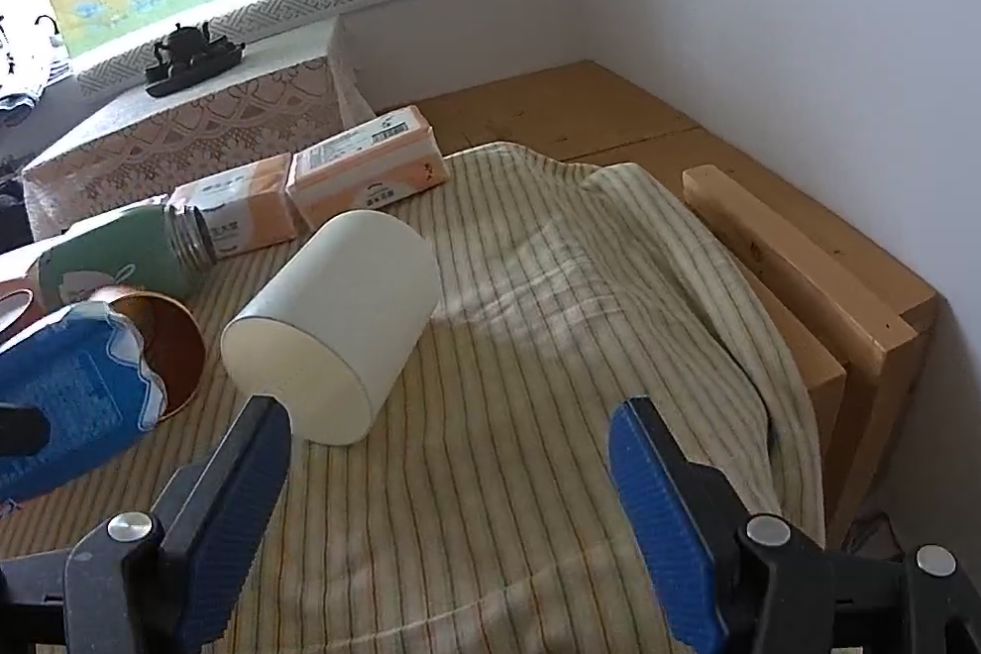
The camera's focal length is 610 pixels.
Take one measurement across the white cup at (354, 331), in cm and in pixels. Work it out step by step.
Physical size ≈ 6.6 cm
Edges: (280, 272), (401, 369)
Apparent size = √((401 − 280)² + (369 − 272)²) = 155 px
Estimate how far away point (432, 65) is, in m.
1.800
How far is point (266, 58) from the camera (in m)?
1.228
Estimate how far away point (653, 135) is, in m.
1.244
